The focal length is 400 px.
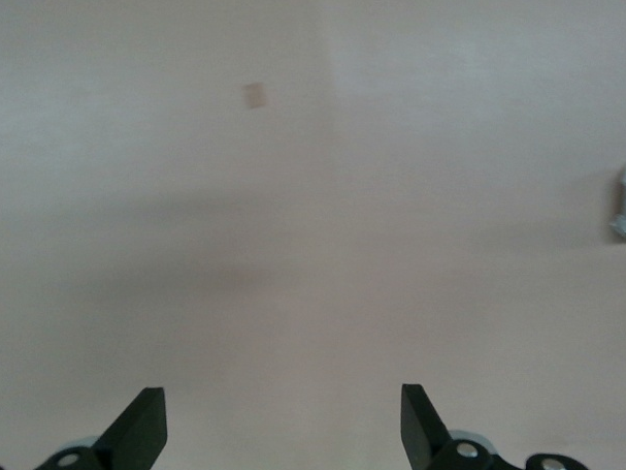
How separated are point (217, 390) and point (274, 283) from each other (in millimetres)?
206

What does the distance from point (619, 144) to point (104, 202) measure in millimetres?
690

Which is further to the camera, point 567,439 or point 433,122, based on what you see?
point 567,439

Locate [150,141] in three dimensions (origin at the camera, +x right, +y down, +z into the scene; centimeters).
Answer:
(-21.5, -12.4, 52.5)

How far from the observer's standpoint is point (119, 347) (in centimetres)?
60.4

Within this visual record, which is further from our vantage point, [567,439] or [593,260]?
[567,439]

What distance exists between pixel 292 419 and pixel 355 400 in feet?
0.350

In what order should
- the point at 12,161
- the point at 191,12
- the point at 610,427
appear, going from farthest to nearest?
the point at 610,427
the point at 12,161
the point at 191,12

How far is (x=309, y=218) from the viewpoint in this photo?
1.804 feet

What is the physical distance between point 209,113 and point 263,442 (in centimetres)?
51.7

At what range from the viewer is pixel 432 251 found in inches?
22.05

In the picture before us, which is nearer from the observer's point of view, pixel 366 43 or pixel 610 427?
pixel 366 43

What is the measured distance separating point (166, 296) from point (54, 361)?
21.9 cm

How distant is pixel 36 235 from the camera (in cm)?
56.0

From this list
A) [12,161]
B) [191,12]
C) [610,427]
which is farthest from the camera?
[610,427]

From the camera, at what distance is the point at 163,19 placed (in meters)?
0.488

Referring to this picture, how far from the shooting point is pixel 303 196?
54.2cm

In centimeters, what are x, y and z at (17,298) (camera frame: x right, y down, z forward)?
(-44.1, 9.4, 58.5)

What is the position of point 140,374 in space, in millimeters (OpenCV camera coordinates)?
(-269, 218, 616)

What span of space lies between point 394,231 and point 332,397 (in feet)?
0.918

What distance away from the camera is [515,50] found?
49.3cm

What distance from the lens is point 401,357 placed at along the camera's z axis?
0.603 m

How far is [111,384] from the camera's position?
0.621 metres
